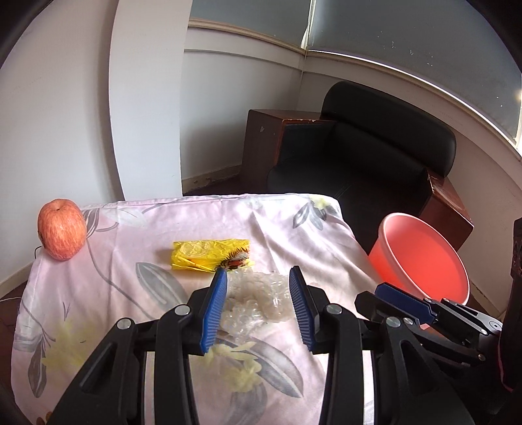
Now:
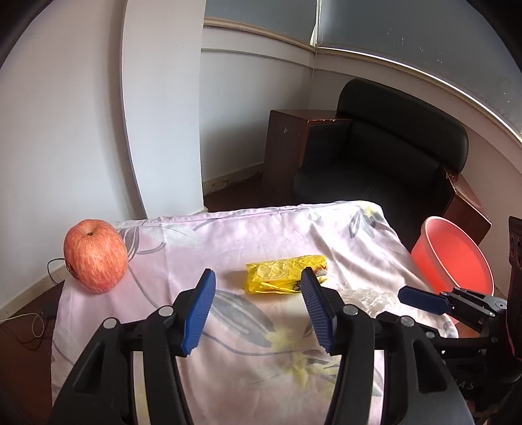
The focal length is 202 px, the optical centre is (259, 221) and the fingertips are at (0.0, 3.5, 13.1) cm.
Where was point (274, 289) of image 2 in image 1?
[192, 266]
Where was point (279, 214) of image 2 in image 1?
[220, 201]
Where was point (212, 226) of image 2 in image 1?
[158, 210]
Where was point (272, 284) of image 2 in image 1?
[192, 261]
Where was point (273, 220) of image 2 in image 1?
[213, 207]
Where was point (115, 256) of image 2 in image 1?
[73, 228]
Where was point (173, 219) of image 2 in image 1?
[127, 203]
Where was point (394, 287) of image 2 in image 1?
[334, 280]
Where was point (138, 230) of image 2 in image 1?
[98, 211]
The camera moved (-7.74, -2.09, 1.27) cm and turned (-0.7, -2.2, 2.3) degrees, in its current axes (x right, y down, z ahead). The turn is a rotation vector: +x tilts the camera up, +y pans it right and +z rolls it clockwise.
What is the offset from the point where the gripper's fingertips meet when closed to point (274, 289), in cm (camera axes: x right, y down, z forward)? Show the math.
Match in image 1: (192, 266)
Lens distortion: small
Corrected for the turn = (192, 266) rotated by (0.7, 2.2, -2.3) degrees = (202, 265)
Disparity in x = 202 - 274 = -72 px
Pixels from centre = 202 - 259 = -57 px
Depth = (focal length × move right - pixels from centre × move ahead) / disparity = (202 × (-7.74) - (-57) × 1.27) / (-72) = (-1563.48 - (-72.39)) / (-72) = -1491.09 / (-72) = 20.7 cm
Right of the camera ≈ 1.6 cm
Down from the camera ≈ 7.3 cm
Offset = (right, down, depth) - fingertips = (1.6, 7.3, 20.7) - (0.0, 3.5, 13.1) = (1.6, 3.8, 7.6) cm
Is that point where the fingertips would close? no
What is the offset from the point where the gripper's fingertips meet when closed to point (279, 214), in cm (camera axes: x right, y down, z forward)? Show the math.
Match in image 1: (220, 201)
Lens distortion: small
Corrected for the turn = (220, 201) rotated by (0.7, 2.2, -2.3) degrees = (227, 200)
Disparity in x = 227 - 279 = -52 px
Pixels from centre = 227 - 259 = -32 px
Depth = (focal length × move right - pixels from centre × move ahead) / disparity = (202 × (-7.74) - (-32) × 1.27) / (-52) = (-1563.48 - (-40.64)) / (-52) = -1522.84 / (-52) = 29.3 cm
Right of the camera = (x - centre x) × depth / focal length = (279 - 259) × 29.3 / 202 = 2.9 cm
Down from the camera = (y - centre y) × depth / focal length = (214 - 221) × 29.3 / 202 = -1.0 cm
Offset = (right, down, depth) - fingertips = (2.9, -1.0, 29.3) - (0.0, 3.5, 13.1) = (2.9, -4.5, 16.2) cm
Is that point where the fingertips would close? no
